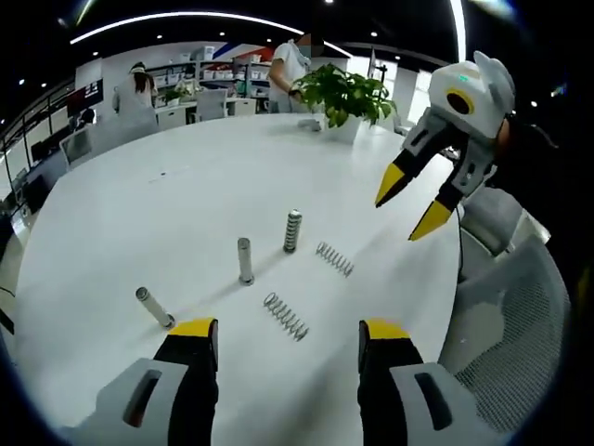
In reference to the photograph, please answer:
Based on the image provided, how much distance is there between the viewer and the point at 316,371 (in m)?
0.14

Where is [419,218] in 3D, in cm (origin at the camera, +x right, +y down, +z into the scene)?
(26.6, -2.7, 35.0)

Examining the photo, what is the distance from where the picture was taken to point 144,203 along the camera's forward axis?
286 mm

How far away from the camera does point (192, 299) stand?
17.5 centimetres

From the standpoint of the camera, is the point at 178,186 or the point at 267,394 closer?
the point at 267,394

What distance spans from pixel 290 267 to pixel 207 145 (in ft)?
1.69

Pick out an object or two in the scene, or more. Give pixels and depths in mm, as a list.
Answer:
- potted plant [343, 92]: 551 mm

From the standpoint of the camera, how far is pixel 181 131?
2.330ft

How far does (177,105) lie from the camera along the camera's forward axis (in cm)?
221.6

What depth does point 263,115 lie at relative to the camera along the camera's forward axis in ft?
3.58

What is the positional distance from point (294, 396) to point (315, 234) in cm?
20.5

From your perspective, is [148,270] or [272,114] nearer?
[148,270]

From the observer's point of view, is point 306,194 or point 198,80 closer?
point 306,194

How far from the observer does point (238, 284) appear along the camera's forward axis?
0.20m

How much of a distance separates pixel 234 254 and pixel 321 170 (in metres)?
0.32

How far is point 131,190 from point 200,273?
299mm

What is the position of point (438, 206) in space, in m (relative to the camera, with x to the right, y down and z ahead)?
(0.133, -0.023, 0.141)

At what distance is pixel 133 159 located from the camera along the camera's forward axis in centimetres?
45.2
